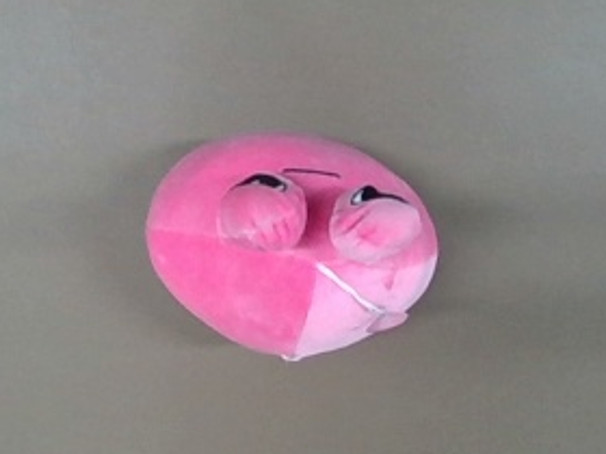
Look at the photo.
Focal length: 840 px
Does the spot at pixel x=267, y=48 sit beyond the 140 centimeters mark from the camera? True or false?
false

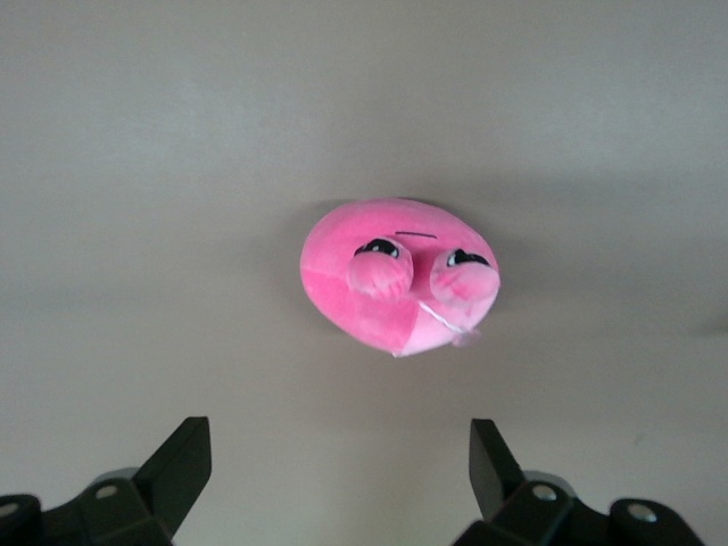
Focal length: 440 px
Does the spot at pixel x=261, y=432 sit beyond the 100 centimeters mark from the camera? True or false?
false

